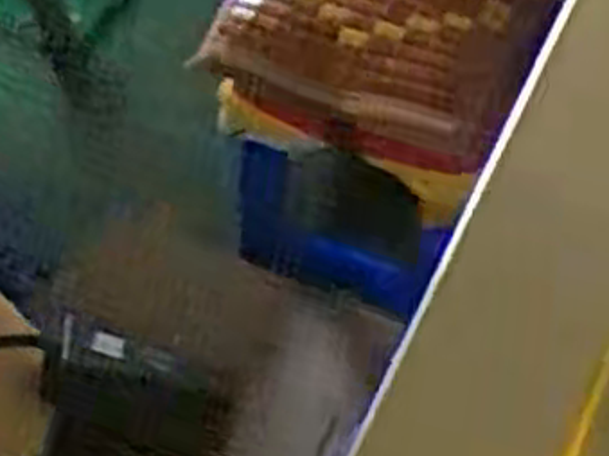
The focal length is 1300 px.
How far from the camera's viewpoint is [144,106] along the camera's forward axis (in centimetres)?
200.1

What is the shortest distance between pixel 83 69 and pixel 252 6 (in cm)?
68.3

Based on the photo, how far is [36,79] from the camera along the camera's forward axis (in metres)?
2.020

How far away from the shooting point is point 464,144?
127.2cm

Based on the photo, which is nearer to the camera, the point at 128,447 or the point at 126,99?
the point at 128,447

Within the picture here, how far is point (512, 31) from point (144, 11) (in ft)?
2.733

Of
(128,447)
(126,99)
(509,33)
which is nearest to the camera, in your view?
(128,447)

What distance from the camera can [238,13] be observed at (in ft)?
4.453

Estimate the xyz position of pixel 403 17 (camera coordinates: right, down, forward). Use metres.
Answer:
(0.100, -0.215, 1.313)

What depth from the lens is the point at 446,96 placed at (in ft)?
4.182

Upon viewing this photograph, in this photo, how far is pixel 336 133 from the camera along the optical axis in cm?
137.1

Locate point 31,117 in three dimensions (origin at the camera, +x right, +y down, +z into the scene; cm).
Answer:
(-42.1, -17.2, 206.0)

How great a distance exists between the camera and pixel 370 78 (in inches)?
51.40

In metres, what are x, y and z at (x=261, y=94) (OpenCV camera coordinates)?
(-0.046, -0.143, 1.394)

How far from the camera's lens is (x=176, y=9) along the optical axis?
1.970 meters

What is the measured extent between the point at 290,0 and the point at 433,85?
0.184 m

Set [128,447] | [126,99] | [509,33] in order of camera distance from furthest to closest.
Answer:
[126,99]
[509,33]
[128,447]

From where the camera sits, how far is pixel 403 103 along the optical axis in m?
1.280

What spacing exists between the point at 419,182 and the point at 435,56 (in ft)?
0.489

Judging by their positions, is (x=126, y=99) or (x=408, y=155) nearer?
(x=408, y=155)

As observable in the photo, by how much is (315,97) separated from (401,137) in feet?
0.333

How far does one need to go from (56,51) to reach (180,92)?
19.1 centimetres
